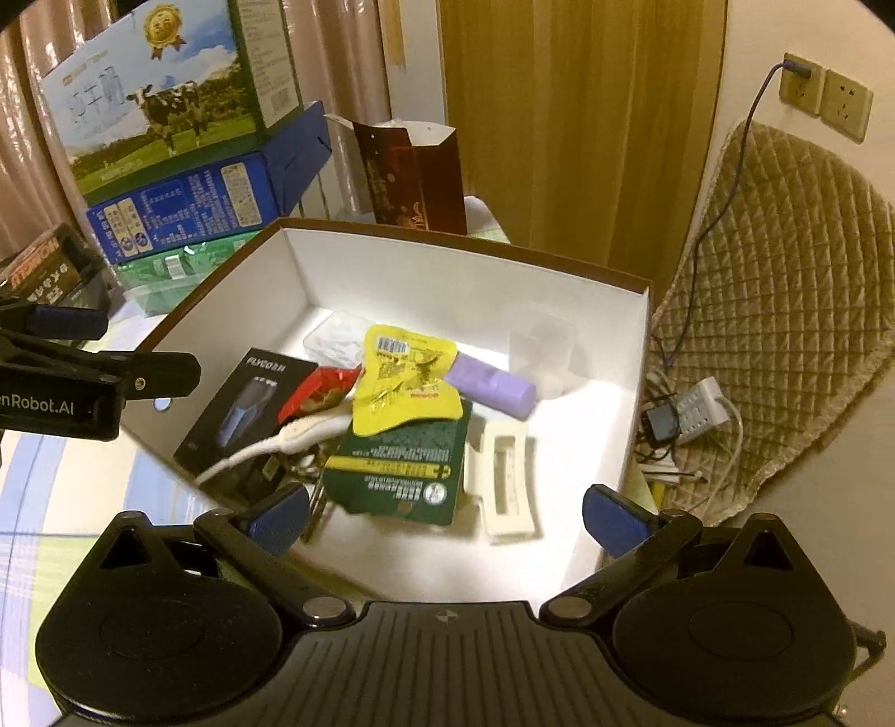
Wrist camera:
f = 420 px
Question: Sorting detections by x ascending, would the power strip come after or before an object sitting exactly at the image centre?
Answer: after

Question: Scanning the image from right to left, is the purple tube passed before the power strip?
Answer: no

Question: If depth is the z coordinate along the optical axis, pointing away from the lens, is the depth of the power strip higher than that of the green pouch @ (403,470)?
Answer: yes

